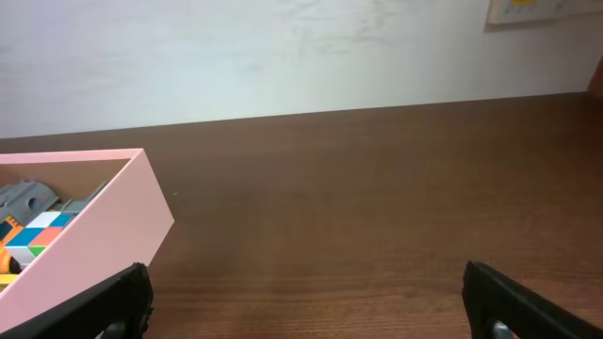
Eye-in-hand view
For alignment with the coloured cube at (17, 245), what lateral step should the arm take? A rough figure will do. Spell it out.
Left twenty-seven centimetres.
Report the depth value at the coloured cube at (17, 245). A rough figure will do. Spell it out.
Twenty-nine centimetres.
